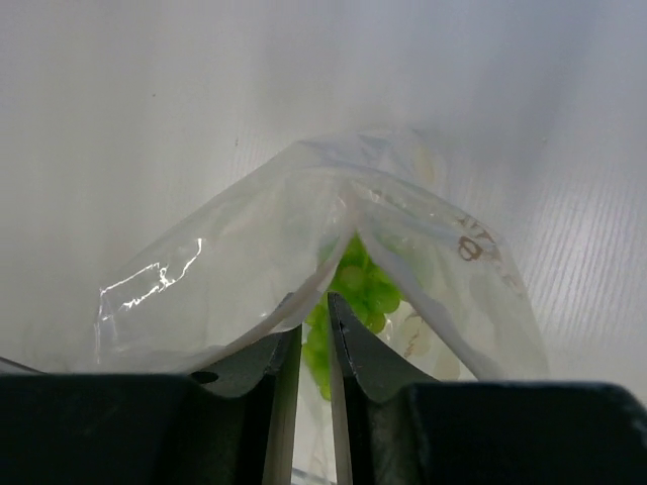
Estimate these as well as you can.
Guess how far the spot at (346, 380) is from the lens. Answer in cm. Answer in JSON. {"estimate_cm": 7.3}
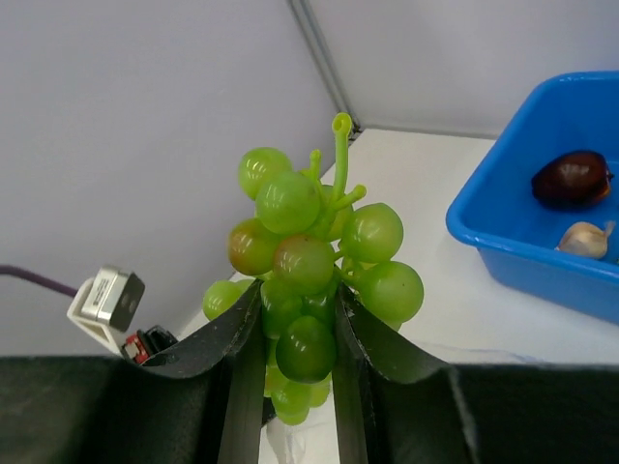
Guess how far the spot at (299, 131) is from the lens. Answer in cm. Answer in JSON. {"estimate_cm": 84.5}
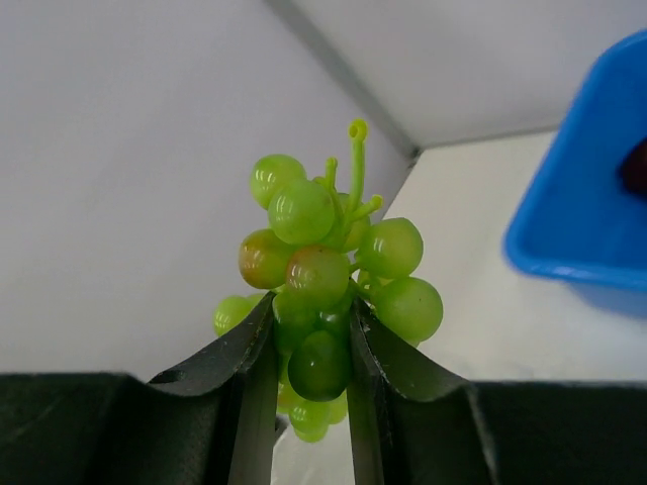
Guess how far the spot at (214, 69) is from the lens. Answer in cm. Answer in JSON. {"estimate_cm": 68.2}
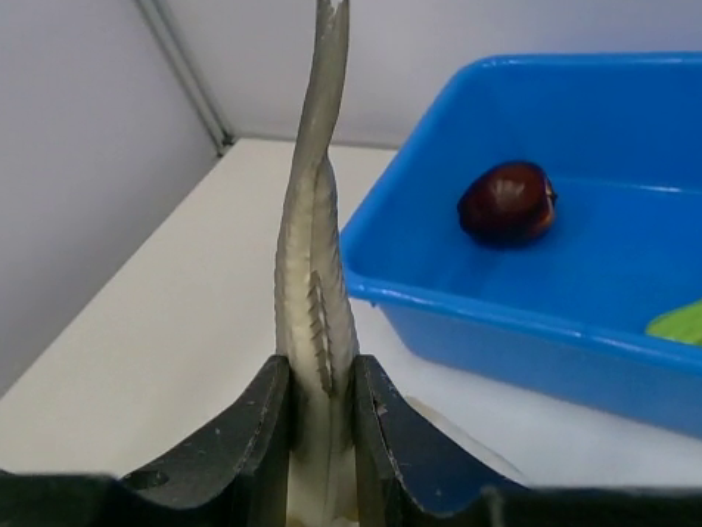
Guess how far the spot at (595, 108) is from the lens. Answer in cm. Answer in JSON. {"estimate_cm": 53.7}
